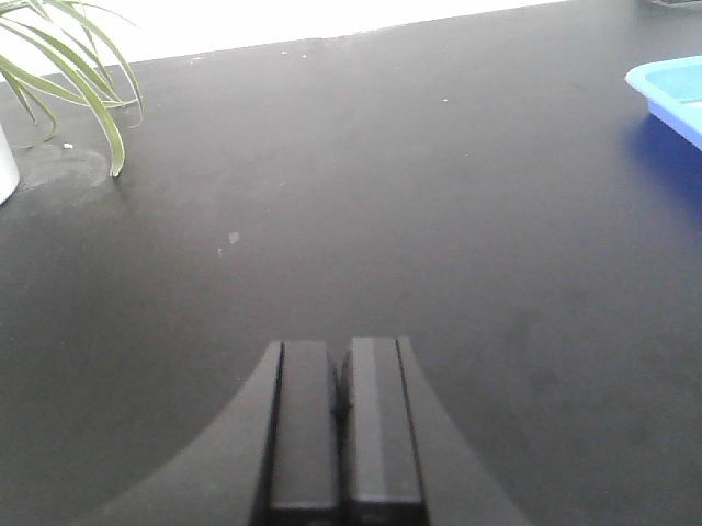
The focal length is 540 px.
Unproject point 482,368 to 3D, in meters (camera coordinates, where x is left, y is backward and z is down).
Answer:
(-0.072, -0.276, 0.066)

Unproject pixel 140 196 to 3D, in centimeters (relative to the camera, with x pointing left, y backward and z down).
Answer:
(17.3, -46.7, -3.8)

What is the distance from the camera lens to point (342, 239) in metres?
0.380

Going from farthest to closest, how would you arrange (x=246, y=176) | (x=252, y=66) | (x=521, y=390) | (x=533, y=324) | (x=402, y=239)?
1. (x=252, y=66)
2. (x=246, y=176)
3. (x=402, y=239)
4. (x=533, y=324)
5. (x=521, y=390)

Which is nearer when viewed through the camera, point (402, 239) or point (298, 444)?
point (298, 444)

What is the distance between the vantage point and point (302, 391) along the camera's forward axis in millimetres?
98

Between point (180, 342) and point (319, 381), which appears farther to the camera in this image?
point (180, 342)

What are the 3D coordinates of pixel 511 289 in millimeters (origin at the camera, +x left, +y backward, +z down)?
(-101, -319, 29)

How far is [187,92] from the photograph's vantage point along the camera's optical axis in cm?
66.2

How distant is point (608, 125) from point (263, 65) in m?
0.434

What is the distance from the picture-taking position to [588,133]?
0.454 meters

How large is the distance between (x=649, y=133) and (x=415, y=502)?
0.458m

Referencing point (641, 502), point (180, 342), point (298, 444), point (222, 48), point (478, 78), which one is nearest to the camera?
point (298, 444)

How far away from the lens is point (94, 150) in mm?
558

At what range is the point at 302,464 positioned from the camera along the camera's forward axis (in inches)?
3.25

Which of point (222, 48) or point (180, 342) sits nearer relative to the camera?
point (180, 342)

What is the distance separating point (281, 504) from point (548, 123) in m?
0.468

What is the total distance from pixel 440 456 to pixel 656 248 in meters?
0.311

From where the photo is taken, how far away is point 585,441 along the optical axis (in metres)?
0.238

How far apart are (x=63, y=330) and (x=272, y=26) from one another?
0.582 meters

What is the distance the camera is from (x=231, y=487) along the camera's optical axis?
0.069 m

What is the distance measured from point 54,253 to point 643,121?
489 millimetres

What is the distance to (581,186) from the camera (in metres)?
0.393
